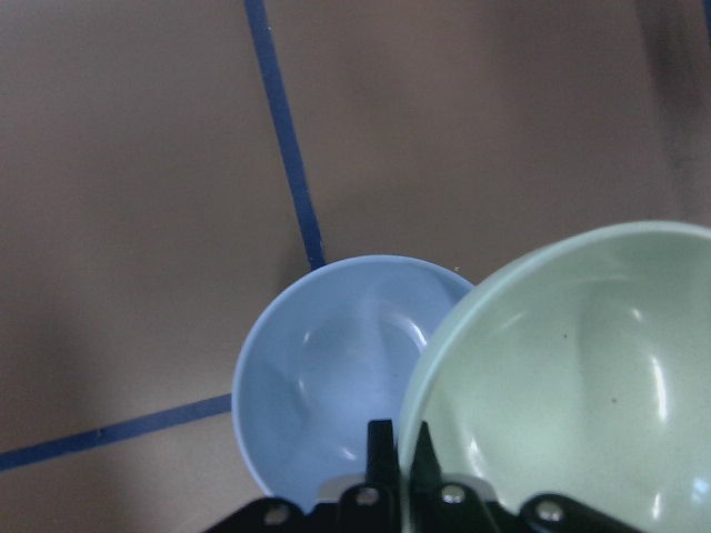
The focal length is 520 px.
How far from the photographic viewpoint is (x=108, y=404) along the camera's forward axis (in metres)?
0.286

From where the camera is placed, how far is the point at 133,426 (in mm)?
288

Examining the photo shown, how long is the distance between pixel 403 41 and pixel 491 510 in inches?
9.37

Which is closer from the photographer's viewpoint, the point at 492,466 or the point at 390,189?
the point at 492,466

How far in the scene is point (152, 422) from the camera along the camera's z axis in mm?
288

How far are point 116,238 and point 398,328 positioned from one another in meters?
0.159

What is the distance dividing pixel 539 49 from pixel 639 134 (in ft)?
0.243

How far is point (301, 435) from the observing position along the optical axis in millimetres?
270

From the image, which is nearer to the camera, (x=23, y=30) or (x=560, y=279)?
(x=560, y=279)

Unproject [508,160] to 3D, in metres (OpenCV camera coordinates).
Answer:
(0.083, -0.059, 0.286)

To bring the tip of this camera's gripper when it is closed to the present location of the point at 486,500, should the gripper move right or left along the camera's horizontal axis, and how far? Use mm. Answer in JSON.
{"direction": "right", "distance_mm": 17}

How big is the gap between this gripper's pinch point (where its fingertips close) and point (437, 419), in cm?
1.9

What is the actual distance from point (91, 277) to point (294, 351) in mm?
118

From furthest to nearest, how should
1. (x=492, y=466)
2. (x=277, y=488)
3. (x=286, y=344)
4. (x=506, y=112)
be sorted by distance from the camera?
1. (x=506, y=112)
2. (x=286, y=344)
3. (x=277, y=488)
4. (x=492, y=466)

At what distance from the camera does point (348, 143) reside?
0.919 feet

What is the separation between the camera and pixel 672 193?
292 millimetres

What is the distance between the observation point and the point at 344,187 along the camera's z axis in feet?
0.925

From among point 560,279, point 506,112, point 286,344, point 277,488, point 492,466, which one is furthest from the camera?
point 506,112

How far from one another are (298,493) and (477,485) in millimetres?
145

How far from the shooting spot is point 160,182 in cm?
27.6

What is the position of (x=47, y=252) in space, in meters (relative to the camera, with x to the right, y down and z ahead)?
(-0.167, -0.007, 0.277)

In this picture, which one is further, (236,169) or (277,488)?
(236,169)

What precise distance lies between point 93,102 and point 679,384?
11.54 inches

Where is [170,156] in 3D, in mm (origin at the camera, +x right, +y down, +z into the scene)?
(-100, -59, 275)

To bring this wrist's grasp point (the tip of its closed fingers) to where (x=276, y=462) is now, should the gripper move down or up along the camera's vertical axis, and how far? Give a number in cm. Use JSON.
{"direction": "down", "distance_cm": 3.7}

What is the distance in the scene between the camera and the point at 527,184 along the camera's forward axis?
0.287m

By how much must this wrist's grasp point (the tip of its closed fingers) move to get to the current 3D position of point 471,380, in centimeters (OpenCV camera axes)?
(2.6, -2.0, 1.2)
